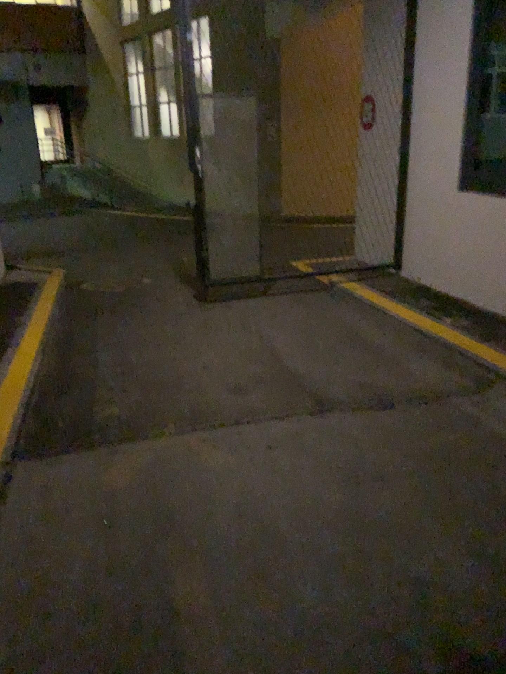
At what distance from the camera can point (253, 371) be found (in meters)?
3.95

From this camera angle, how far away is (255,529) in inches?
89.8

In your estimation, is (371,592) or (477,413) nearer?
(371,592)

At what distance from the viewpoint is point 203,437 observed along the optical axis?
3100 mm

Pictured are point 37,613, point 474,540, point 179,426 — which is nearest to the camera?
point 37,613

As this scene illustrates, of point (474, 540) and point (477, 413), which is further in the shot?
point (477, 413)

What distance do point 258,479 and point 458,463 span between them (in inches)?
38.5

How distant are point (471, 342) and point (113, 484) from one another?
112 inches

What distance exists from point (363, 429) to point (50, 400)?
1.99 meters

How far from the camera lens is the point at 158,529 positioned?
2312 millimetres

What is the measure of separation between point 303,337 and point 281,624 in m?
2.93

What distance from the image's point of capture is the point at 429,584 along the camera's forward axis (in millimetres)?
1943

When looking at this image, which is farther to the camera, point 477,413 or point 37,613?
point 477,413

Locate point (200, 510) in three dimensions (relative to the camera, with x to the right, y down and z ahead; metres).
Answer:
(-0.22, 0.78, 2.41)

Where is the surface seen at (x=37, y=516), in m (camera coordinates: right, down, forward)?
(-0.95, 0.82, 2.45)

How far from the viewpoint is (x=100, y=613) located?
188 centimetres

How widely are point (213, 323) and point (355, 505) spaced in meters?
2.79

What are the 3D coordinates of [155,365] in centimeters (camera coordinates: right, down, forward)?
(-71, 27, 410)

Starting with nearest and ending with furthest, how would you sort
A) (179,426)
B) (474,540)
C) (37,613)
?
(37,613), (474,540), (179,426)

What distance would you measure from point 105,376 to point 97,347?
0.59m

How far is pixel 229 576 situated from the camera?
79.6 inches

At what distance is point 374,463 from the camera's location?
273 centimetres

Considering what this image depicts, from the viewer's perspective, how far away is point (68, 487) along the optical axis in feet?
8.71
